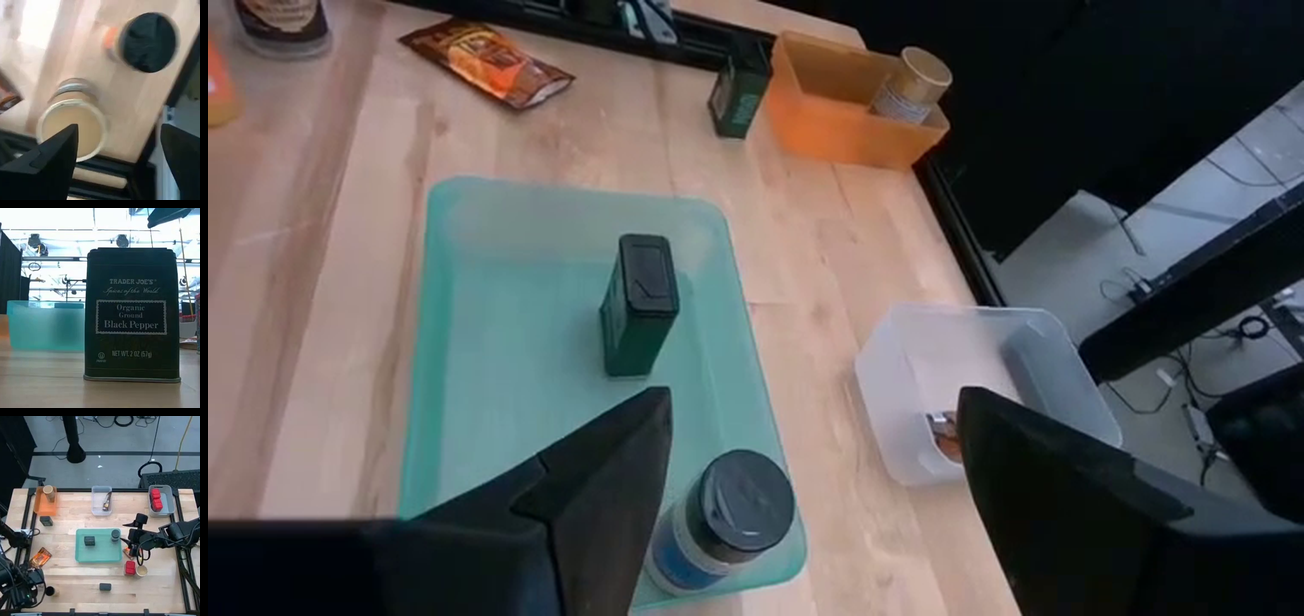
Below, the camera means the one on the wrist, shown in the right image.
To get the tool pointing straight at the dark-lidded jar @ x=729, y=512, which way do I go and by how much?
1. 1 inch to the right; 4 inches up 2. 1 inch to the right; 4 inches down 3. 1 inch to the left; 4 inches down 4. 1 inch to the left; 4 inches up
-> 3.
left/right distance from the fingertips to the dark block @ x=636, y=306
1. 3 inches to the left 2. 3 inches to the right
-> 1.
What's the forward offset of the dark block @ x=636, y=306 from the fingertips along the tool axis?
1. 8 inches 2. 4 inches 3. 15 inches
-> 1.
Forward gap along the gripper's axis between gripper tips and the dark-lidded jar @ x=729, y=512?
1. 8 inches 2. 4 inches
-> 2.
